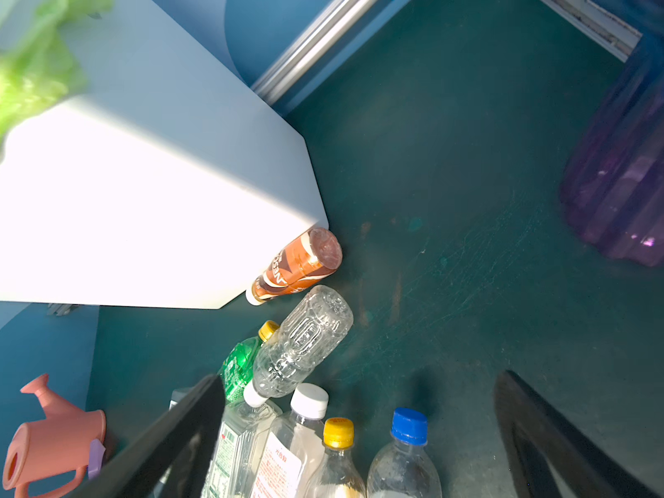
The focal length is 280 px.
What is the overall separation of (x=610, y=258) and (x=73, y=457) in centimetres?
90.8

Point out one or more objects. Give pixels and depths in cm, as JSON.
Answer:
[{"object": "ribbed translucent purple vessel", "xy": [656, 172], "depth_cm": 12.1}]

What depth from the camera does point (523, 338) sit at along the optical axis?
0.239m

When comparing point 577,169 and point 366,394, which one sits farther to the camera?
point 366,394

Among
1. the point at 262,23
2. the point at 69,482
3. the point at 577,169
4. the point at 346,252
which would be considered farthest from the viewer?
the point at 69,482

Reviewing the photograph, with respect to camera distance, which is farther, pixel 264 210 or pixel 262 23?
pixel 262 23

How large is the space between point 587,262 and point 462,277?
0.328ft

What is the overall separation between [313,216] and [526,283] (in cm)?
25.0

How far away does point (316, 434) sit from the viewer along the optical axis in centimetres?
31.9

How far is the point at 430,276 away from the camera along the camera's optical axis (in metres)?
0.300

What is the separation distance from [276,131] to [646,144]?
38.2 centimetres

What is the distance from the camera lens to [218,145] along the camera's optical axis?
0.273 metres

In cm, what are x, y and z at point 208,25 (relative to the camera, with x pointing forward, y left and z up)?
(38.9, 17.4, 29.6)

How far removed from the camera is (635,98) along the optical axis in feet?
0.373

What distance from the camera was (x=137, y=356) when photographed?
647 millimetres

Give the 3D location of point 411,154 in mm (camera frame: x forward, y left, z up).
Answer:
(346, -103, 114)

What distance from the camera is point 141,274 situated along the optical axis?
34.3cm

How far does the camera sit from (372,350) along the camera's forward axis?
0.323 meters
